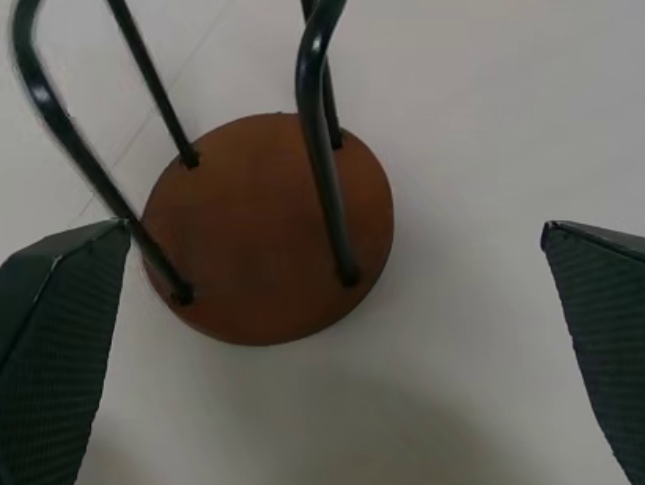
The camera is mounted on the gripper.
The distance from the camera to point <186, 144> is 0.274 m.
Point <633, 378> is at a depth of 0.084 m.
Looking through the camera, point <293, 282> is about 0.244 m away.
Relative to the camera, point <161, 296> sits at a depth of 0.255 m.
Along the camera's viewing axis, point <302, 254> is 0.249 m out.
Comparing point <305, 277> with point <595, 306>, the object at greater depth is point <305, 277>.
